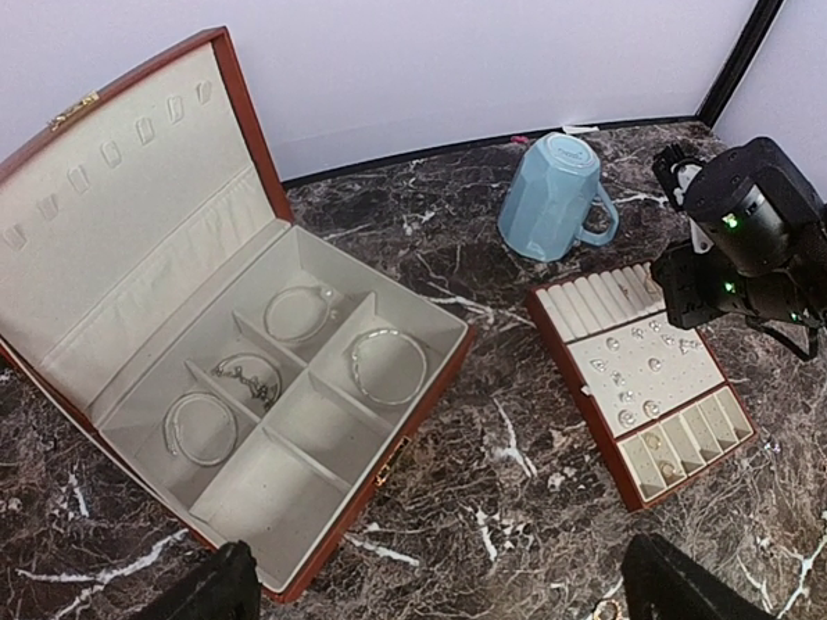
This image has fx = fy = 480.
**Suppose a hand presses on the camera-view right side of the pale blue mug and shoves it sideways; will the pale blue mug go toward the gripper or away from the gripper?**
toward the gripper

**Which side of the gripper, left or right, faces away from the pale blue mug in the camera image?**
left

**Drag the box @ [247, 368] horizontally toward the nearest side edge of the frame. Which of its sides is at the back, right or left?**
right

